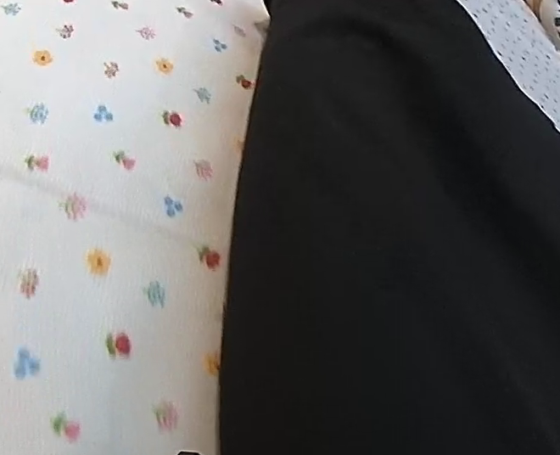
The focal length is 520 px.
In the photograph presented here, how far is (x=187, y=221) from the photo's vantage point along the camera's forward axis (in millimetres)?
168

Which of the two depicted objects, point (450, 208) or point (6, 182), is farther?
point (450, 208)

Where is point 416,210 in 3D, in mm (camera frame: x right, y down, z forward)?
(50, -7, 188)

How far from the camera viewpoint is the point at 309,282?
15.4cm

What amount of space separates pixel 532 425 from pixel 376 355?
7.0 centimetres

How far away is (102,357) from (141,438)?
2.3cm

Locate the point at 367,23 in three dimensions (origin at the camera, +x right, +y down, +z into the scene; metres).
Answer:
(0.037, -0.096, 0.229)

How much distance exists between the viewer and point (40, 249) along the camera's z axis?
0.134 metres

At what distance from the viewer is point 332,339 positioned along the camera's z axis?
0.482 feet

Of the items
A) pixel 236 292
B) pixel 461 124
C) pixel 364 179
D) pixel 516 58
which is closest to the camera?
pixel 236 292

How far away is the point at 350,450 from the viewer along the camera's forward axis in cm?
13.1

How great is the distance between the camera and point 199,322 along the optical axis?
153 mm

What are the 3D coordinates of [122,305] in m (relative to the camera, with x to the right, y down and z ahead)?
(-0.045, 0.020, 0.141)

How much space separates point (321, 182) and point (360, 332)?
0.053 meters

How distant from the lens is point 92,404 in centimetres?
12.2

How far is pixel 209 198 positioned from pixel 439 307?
87 mm

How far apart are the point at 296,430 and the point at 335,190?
0.267ft

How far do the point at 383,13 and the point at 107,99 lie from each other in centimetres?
14.0

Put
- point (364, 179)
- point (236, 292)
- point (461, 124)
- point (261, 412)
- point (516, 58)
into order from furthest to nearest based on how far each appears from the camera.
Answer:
1. point (516, 58)
2. point (461, 124)
3. point (364, 179)
4. point (236, 292)
5. point (261, 412)

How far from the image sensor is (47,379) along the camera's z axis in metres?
0.118

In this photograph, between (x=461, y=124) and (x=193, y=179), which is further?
(x=461, y=124)

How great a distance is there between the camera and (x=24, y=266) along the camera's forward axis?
129 mm

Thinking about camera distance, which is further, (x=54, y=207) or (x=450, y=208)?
(x=450, y=208)
